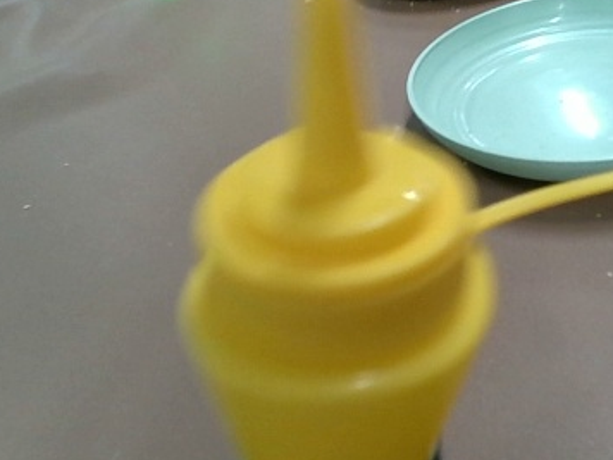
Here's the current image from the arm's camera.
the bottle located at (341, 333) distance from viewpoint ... 9cm
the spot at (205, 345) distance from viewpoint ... 10cm
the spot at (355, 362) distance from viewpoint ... 9cm
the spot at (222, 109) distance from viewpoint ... 47cm
